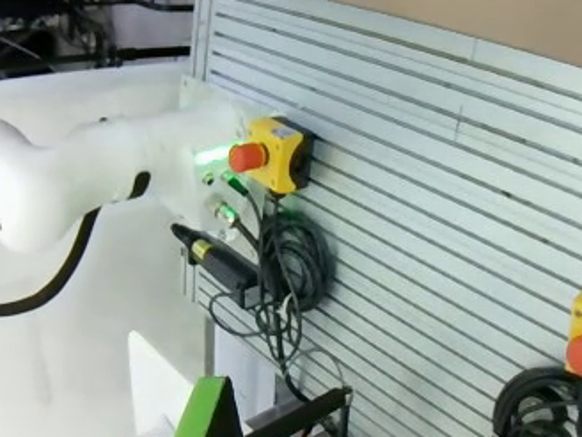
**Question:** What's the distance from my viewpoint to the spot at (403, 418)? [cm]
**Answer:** 83.0 centimetres

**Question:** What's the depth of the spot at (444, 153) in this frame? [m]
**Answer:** 0.687 metres

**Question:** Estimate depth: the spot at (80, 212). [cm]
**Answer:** 81.8 centimetres

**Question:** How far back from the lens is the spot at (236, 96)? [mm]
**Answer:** 955 millimetres

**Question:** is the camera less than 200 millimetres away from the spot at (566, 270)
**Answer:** no

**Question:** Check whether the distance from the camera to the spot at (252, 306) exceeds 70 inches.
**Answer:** no

